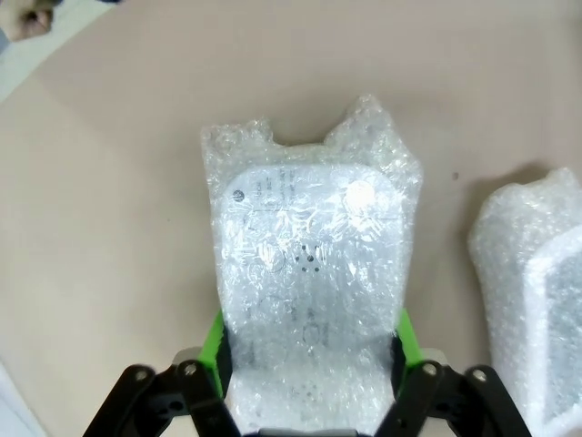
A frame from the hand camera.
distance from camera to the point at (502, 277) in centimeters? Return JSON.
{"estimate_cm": 12.8}
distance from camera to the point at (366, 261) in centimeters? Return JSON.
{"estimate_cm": 11.3}
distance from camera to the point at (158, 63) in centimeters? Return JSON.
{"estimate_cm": 16.6}
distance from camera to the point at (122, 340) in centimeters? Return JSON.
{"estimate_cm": 20.4}
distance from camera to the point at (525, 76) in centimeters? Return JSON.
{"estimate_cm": 14.2}
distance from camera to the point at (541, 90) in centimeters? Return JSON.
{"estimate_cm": 14.1}
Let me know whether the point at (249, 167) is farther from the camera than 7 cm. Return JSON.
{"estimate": true}
